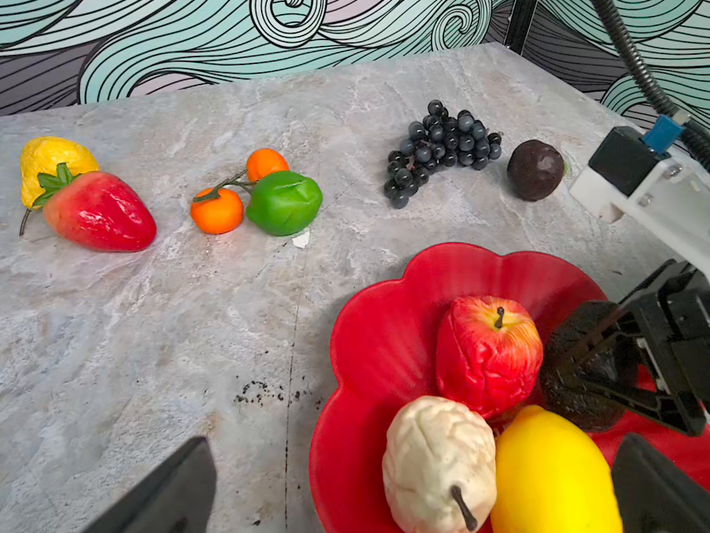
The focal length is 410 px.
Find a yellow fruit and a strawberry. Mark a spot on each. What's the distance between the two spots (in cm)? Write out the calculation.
Yellow fruit: at (48, 149), depth ≈ 34.5 cm
Strawberry: at (97, 213), depth ≈ 32.4 cm
Gap across the image ≈ 7.6 cm
Depth gap = 34.5 − 32.4 = 2.1 cm
Straight-line distance = √(gap across the image² + depth gap²) = √(7.6² + 2.1²) = 7.9 cm
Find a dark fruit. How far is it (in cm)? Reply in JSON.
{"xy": [534, 165], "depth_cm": 44.4}
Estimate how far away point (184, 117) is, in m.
0.499
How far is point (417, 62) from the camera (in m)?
0.710
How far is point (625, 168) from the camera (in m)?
0.230
